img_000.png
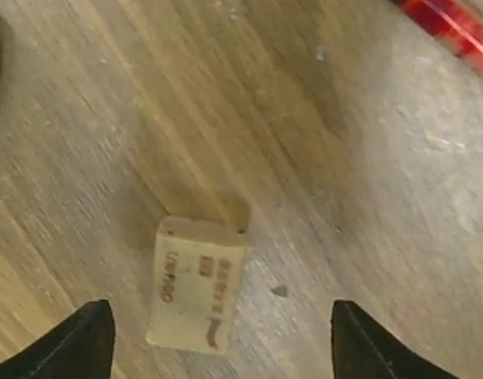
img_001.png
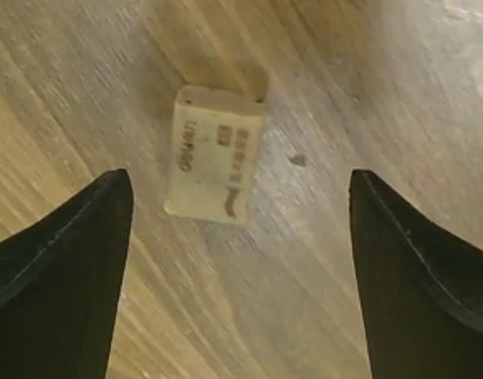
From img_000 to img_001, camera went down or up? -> Down.
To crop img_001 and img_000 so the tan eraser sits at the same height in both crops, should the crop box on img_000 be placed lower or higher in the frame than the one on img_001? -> Lower.
